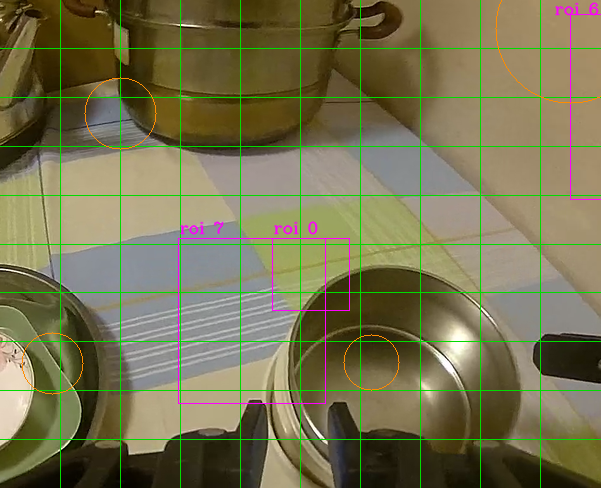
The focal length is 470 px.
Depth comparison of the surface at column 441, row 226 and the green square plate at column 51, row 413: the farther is the surface at column 441, row 226.
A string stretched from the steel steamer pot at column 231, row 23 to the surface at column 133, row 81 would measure 13.1 centimeters.
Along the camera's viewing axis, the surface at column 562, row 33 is 39.9 centimeters out.
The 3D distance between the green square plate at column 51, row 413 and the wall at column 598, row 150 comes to 52.0 centimeters.
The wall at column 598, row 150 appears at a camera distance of 39.7 centimeters.
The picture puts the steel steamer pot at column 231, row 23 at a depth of 41.5 centimeters.
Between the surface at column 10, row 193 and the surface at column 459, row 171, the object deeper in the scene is the surface at column 459, row 171.
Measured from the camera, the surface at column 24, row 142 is 45.7 centimeters away.
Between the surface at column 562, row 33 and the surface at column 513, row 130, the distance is 13.2 centimeters.
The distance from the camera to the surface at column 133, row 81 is 47.1 centimeters.
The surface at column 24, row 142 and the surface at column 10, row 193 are 7.5 centimeters apart.
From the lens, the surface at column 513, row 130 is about 49.1 centimeters away.
